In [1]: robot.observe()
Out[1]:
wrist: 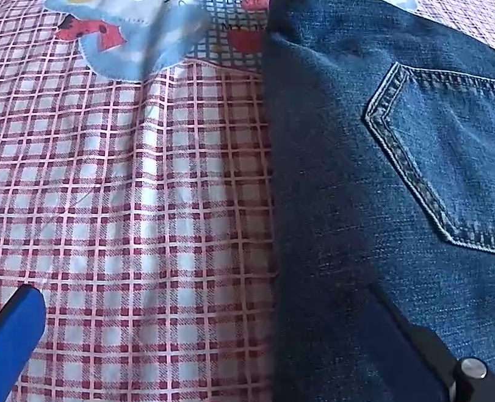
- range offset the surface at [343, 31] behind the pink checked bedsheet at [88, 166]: 1.0 in
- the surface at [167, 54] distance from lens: 8.1 in
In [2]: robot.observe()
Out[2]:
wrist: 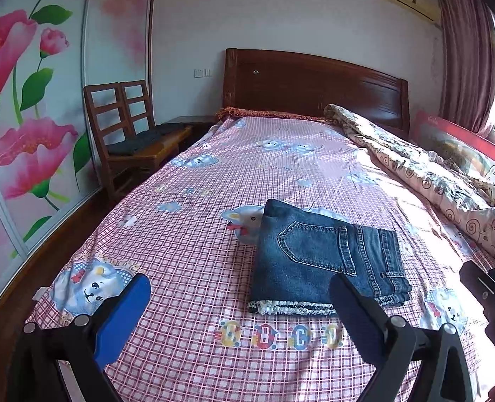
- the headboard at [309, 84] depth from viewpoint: 65.5 in
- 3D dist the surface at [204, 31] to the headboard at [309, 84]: 43.2 in
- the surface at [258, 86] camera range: 67.3 in
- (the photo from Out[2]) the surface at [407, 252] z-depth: 16.0 in
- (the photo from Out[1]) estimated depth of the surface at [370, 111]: 6.3 in
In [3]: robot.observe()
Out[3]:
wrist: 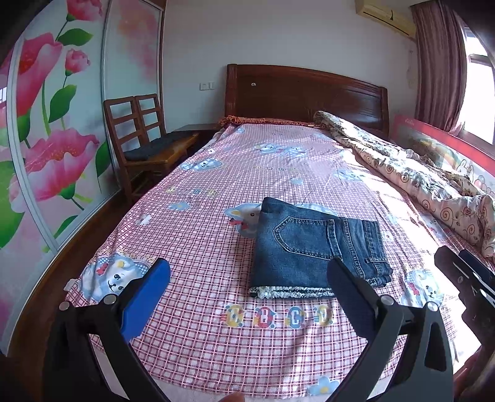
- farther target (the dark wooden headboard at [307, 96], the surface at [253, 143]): the dark wooden headboard at [307, 96]
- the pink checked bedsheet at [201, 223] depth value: 18.0 in
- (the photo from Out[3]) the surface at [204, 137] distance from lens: 61.9 in
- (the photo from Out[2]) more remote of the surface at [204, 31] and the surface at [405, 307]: the surface at [204, 31]
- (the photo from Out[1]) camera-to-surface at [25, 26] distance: 8.2 in
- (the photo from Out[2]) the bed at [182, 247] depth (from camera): 15.5 in
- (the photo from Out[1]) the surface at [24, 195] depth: 6.2 in
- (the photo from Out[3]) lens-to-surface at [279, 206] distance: 17.3 in
